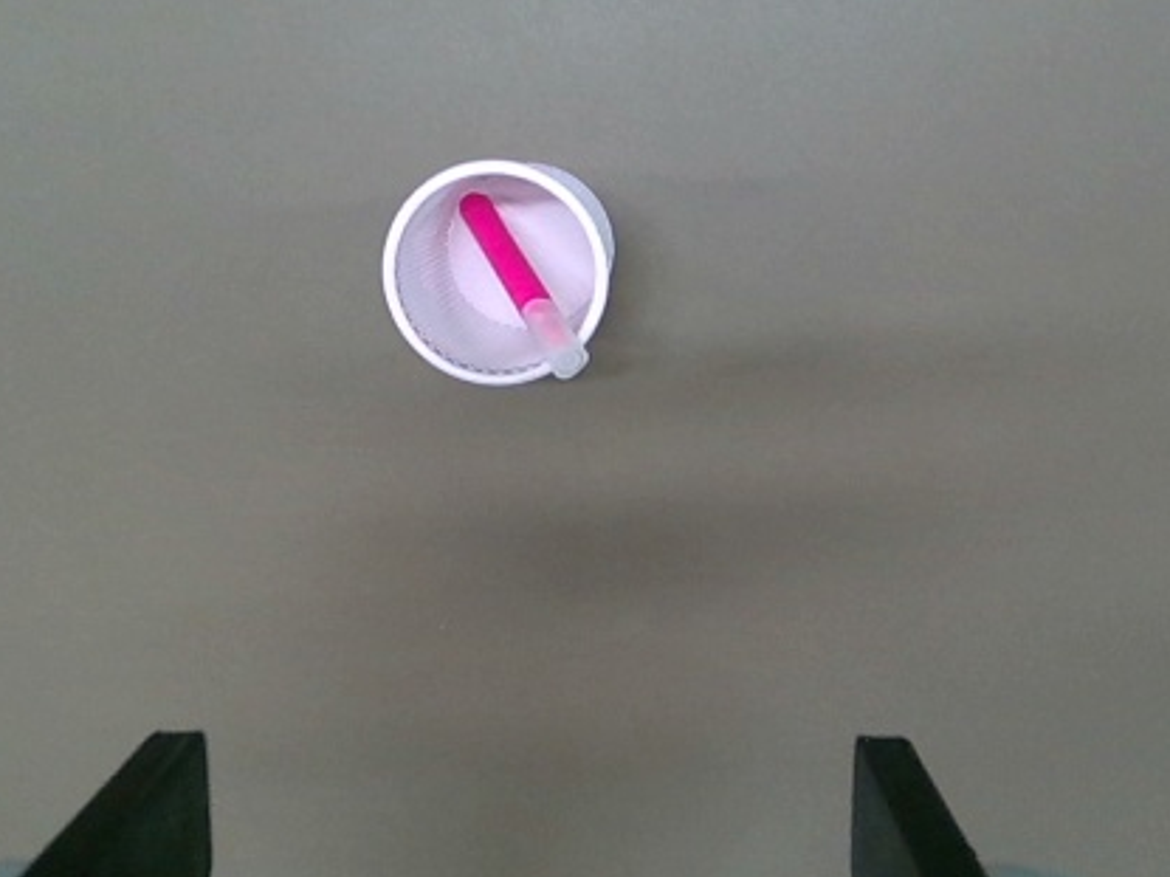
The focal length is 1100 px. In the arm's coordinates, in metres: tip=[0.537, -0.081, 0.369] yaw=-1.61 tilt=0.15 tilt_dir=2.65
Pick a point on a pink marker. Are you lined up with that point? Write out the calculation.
Pink marker: pixel (534, 305)
Spot straight below the gripper: (632, 306)
Offset right in the image ≈ -0.036 m
Offset up in the image ≈ 0.017 m
Image right, in the arm's axes = (cos(yaw), sin(yaw)) = (cos(-1.61), sin(-1.61)) = (-0.039, -0.999)
Image up, in the arm's axes = (-sin(yaw), cos(yaw)) = (0.999, -0.039)
Move = offset right × image right + offset up × image up = -0.036 × (-0.039, -0.999) + 0.017 × (0.999, -0.039) = (0.018, 0.035) m
Target = tip + move = (0.537, -0.081) + (0.018, 0.035) = (0.555, -0.046) m
Length of the move = √(0.018² + 0.035²) = 0.039 m
Lined up (within 0.02 m)? 0.039 ≥ 0.02, so no
